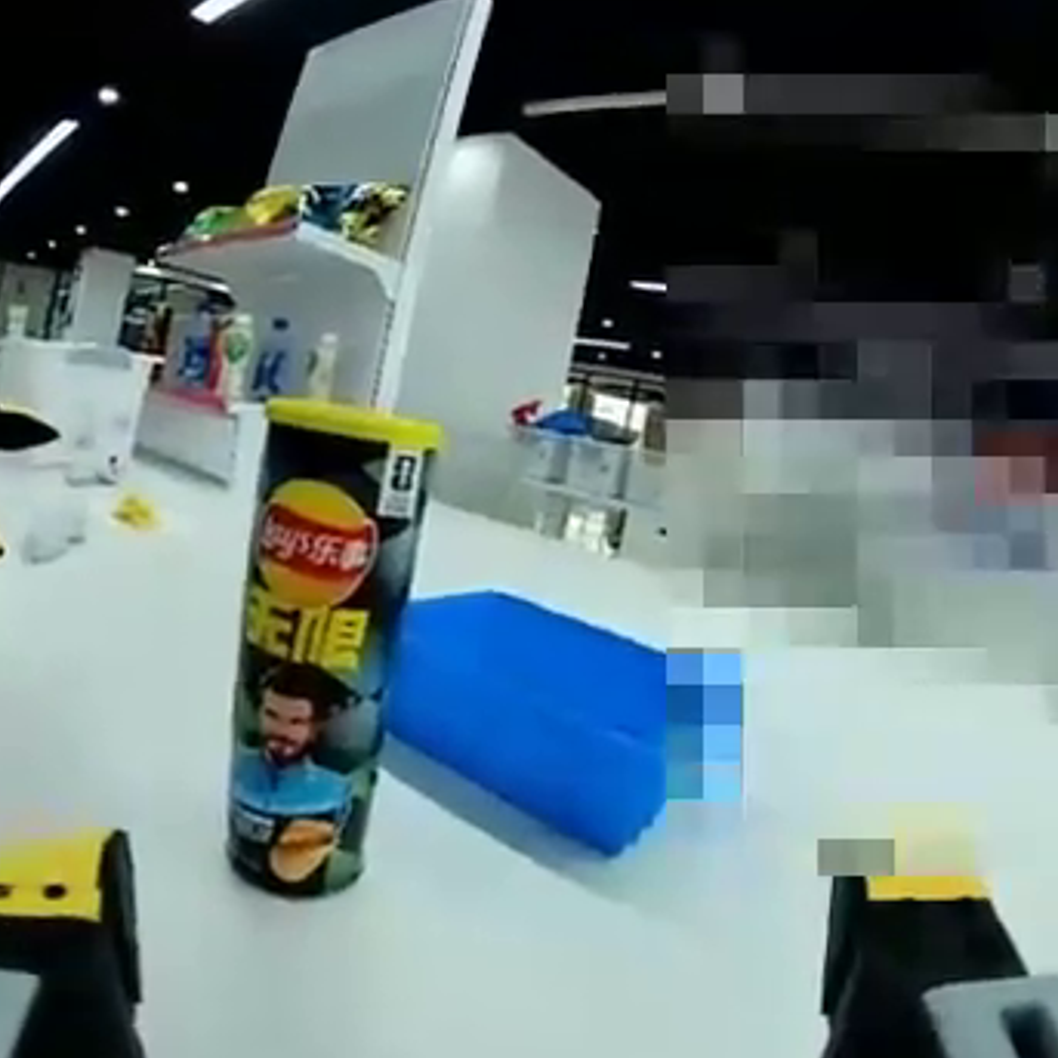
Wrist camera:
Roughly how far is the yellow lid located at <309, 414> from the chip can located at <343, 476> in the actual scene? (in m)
0.024 metres
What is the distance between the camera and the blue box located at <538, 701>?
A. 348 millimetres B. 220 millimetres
A
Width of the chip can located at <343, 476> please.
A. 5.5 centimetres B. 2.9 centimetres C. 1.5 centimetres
A
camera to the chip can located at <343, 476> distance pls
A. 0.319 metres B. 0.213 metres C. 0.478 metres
B
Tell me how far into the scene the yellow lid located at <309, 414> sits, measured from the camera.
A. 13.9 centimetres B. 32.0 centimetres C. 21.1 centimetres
C
